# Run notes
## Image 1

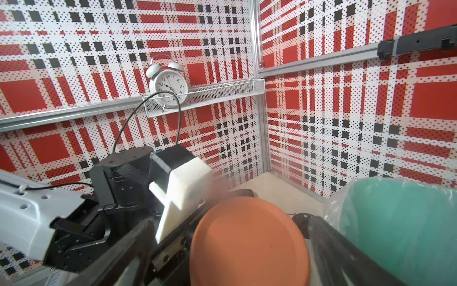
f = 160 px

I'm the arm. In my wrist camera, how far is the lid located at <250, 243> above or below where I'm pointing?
Jog 2.8 centimeters down.

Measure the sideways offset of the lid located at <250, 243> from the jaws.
About 1.4 centimeters to the right.

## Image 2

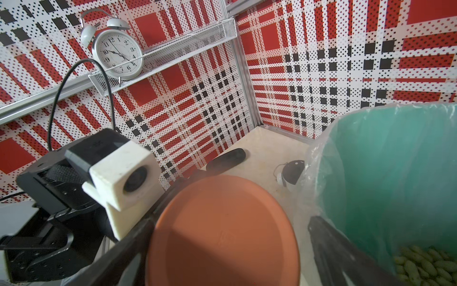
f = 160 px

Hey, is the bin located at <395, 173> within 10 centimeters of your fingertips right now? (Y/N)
N

